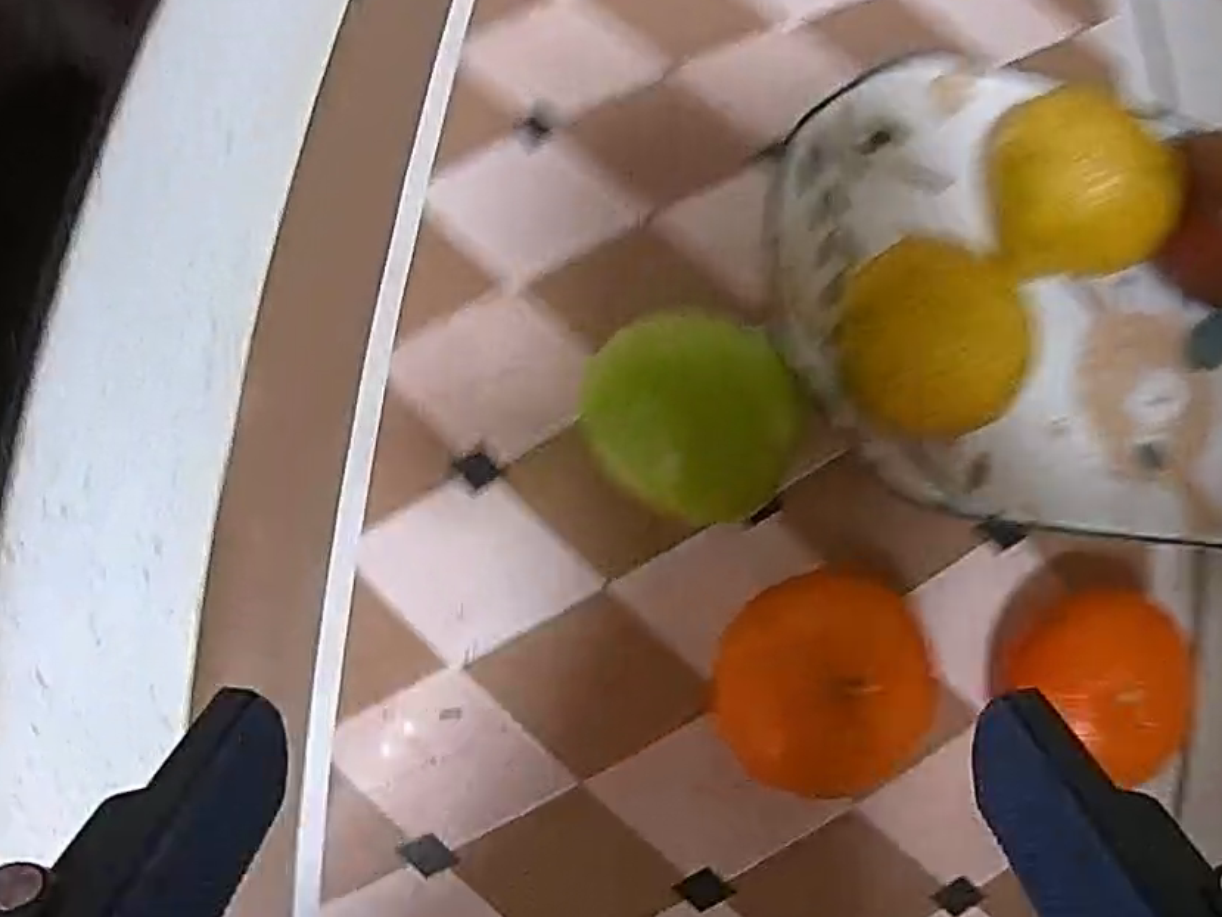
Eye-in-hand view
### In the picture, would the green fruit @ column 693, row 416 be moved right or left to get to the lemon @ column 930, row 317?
Right.

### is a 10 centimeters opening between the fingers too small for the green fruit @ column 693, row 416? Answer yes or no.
No.

